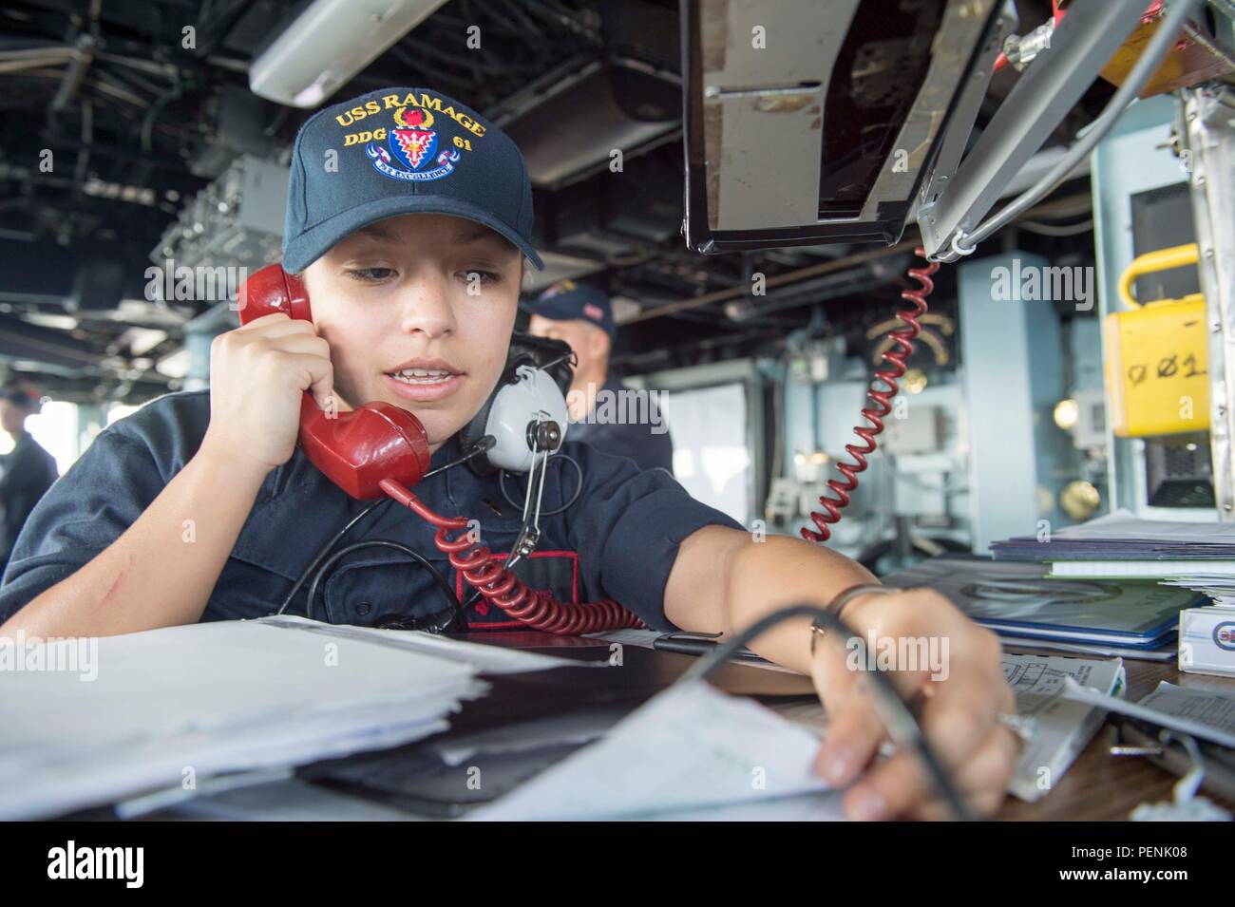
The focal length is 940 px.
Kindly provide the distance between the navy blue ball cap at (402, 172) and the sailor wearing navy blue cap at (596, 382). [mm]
Approx. 1515mm

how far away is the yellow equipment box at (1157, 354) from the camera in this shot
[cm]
Approx. 113.5cm

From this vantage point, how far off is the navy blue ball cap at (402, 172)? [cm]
Approx. 70.7cm

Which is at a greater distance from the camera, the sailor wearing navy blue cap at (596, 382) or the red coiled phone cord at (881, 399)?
The sailor wearing navy blue cap

